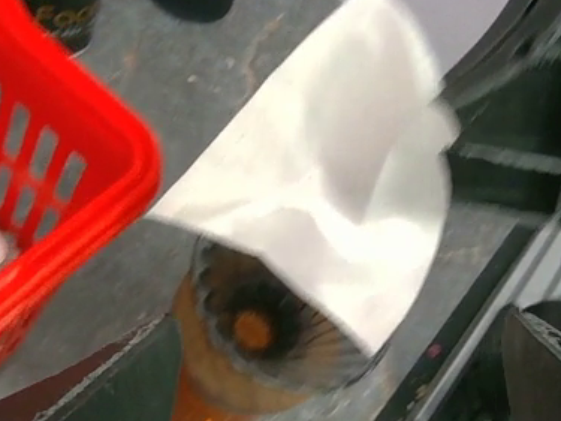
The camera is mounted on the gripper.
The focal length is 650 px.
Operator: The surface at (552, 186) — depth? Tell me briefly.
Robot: Close to 23.0 cm.
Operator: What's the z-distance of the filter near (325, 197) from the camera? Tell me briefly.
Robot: It's 23.8 cm away.
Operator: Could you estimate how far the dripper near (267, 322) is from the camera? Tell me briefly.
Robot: Its depth is about 38.6 cm.
